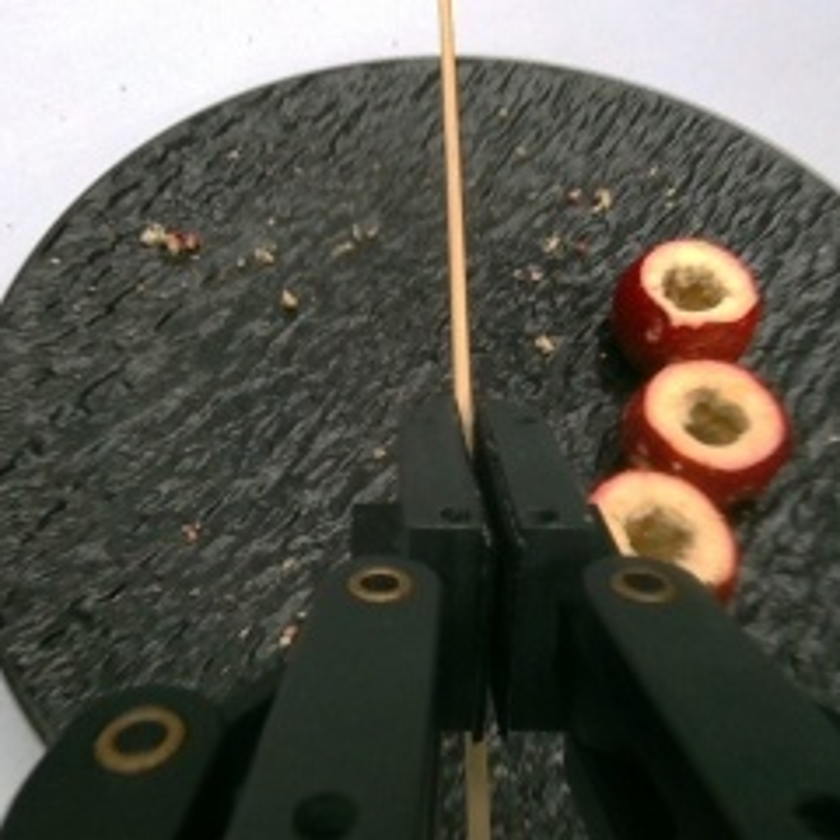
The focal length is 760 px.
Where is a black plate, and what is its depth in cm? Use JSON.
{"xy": [183, 407], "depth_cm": 15.8}
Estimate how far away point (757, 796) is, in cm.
4.7
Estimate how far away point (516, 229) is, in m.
0.19
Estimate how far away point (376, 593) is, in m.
0.07
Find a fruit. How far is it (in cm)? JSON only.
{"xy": [684, 313], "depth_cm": 15.7}
